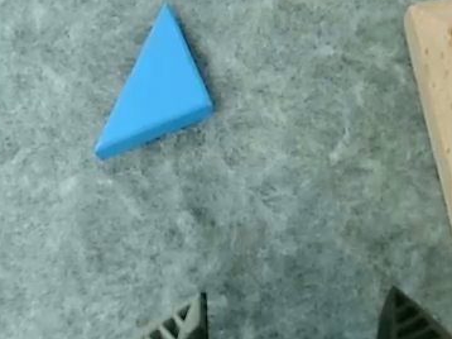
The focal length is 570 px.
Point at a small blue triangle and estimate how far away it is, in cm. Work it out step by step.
Location: (155, 87)
Edge pixels: (127, 78), (206, 116)
Span in the image = √((206 − 127)² + (116 − 78)²) = 88 px
Actual span ≈ 2.4 cm
Depth = focal length × actual span ÷ span in the image = 570 × 2.4 ÷ 88 = 15.5 cm
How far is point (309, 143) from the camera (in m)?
0.152
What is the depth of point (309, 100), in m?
0.154
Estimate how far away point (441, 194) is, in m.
0.147
